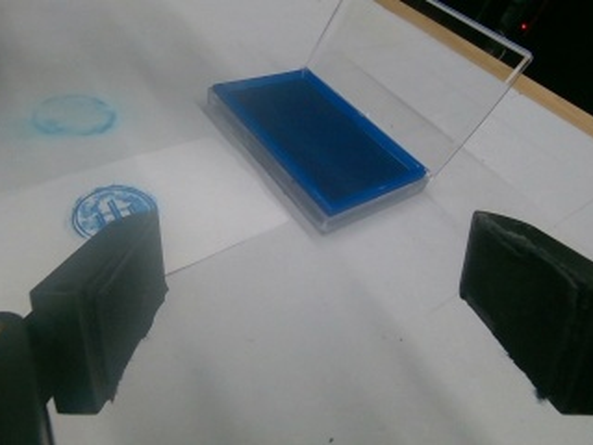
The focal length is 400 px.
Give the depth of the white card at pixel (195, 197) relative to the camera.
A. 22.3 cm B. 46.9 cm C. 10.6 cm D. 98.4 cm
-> A. 22.3 cm
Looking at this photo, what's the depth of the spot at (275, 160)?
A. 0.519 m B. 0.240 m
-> B. 0.240 m
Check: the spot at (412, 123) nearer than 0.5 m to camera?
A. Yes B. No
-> A. Yes
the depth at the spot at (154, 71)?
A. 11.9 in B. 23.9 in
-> A. 11.9 in
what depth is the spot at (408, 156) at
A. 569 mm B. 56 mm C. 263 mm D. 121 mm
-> C. 263 mm
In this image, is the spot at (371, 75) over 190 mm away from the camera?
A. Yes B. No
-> A. Yes
